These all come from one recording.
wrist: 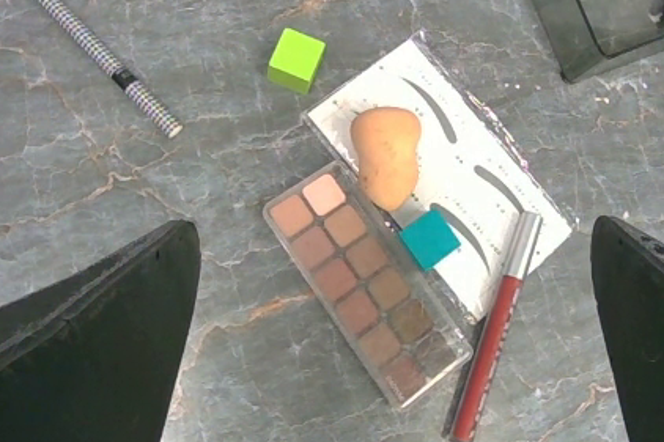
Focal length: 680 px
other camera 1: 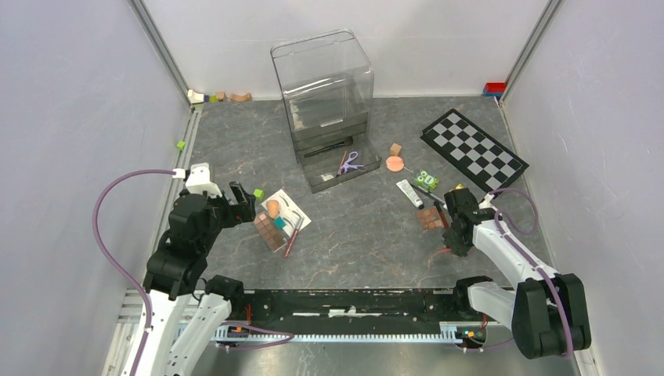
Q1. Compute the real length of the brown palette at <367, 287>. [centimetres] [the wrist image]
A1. approximately 13.0 cm

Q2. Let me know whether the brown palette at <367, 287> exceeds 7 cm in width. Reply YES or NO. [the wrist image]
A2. NO

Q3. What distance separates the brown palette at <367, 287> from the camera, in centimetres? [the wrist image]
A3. approximately 36.7 cm

